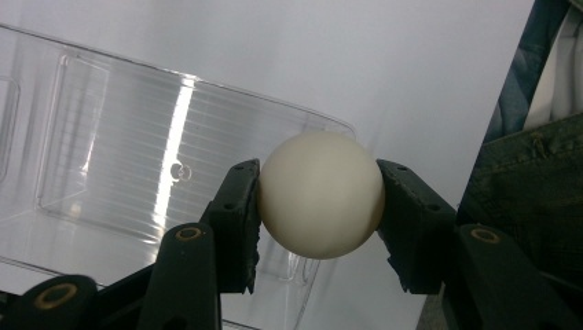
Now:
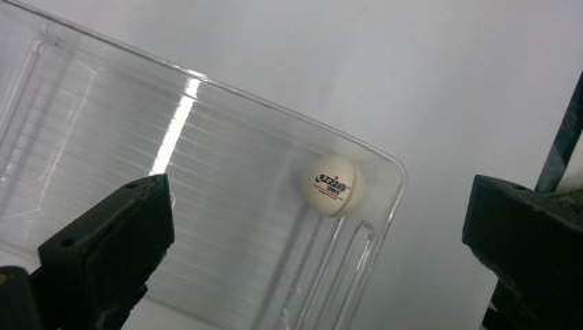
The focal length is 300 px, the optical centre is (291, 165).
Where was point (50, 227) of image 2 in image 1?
[98, 202]
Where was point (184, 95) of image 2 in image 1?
[183, 86]
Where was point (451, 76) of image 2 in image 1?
[407, 42]
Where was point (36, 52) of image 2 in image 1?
[63, 65]
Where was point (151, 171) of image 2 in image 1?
[166, 149]
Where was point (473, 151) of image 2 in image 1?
[431, 106]
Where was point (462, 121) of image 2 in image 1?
[419, 81]
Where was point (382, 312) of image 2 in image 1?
[364, 244]
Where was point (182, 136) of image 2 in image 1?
[188, 120]
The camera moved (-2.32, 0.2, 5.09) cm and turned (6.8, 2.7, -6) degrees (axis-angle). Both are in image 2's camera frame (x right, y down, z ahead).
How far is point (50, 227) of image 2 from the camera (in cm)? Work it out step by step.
Match in image 1: (98, 202)
Lens distortion: small
With the camera's turn undone = (98, 202) rotated by (-6.8, -2.7, 6) degrees = (69, 218)
Shift in x = 69 − 50 = 19 px
Pixels from centre = 69 − 291 = -222 px
Depth = (focal length × move right − pixels from centre × move ahead) ÷ shift = (300 × (-2.32) − (-222) × 5.09) ÷ 19 = (-696 − (-1129.98)) ÷ 19 = 433.98 ÷ 19 = 22.8 cm
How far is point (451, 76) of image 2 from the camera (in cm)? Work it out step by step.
Match in image 1: (407, 42)
Lens distortion: small
With the camera's turn undone = (407, 42) rotated by (-6.8, -2.7, 6) degrees = (397, 95)
Shift in x = 397 − 451 = -54 px
Pixels from centre = 397 − 291 = 106 px
Depth = (focal length × move right − pixels from centre × move ahead) ÷ shift = (300 × (-2.32) − 106 × 5.09) ÷ (-54) = (-696 − 539.54) ÷ (-54) = -1235.54 ÷ (-54) = 22.9 cm
